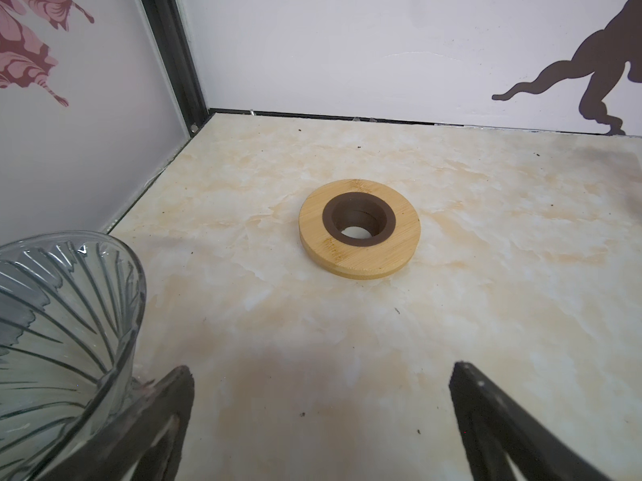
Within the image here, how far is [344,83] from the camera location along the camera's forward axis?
399 millimetres

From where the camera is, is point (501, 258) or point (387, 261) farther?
point (501, 258)

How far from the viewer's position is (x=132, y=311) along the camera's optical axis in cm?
10.8

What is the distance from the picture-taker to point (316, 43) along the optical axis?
369 mm

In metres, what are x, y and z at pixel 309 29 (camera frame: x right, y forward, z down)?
(-0.015, 0.358, -0.272)

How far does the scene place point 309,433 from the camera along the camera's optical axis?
15.2cm

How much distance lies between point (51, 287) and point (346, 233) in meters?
0.197

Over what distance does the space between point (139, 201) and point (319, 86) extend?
29.1 cm

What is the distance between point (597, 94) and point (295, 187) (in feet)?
1.445

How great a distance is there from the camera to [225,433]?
15.3cm

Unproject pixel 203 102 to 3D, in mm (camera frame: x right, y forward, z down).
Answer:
(-193, 433, -213)

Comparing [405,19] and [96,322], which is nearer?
[96,322]

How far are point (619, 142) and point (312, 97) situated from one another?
1.373 ft

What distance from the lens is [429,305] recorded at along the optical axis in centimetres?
20.1

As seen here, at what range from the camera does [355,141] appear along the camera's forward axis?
35.2 cm

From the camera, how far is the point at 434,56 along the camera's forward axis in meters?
0.363

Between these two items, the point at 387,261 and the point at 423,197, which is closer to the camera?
the point at 387,261
